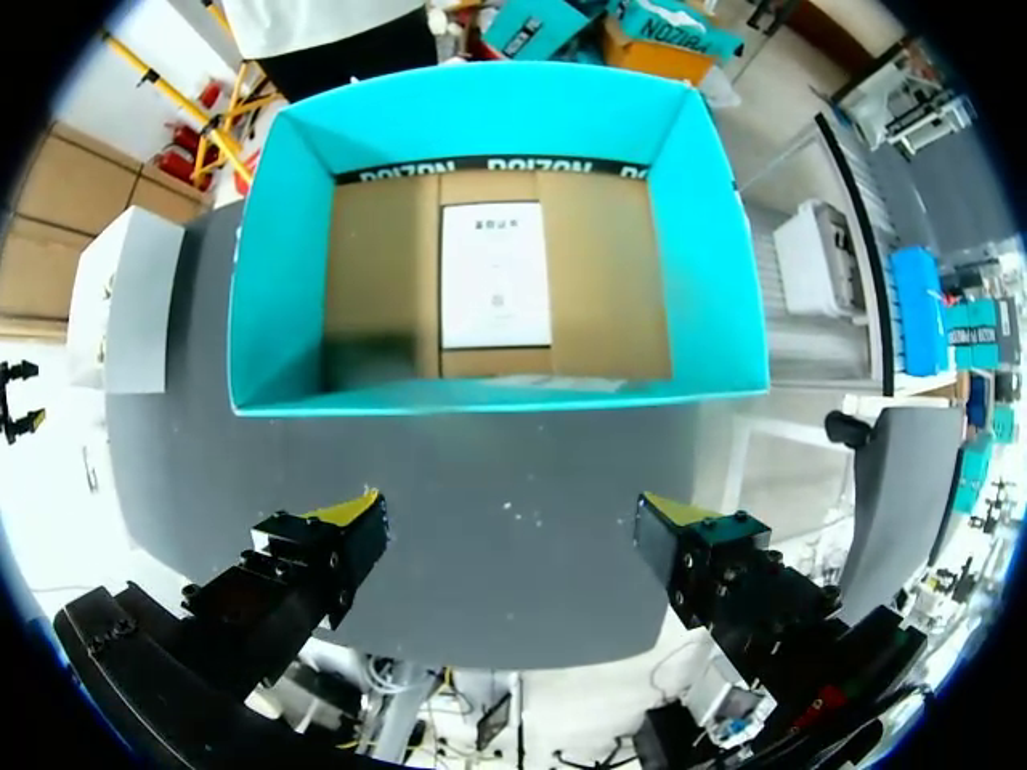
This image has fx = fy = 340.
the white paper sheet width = 11.4 centimeters
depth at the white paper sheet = 34.5 centimeters
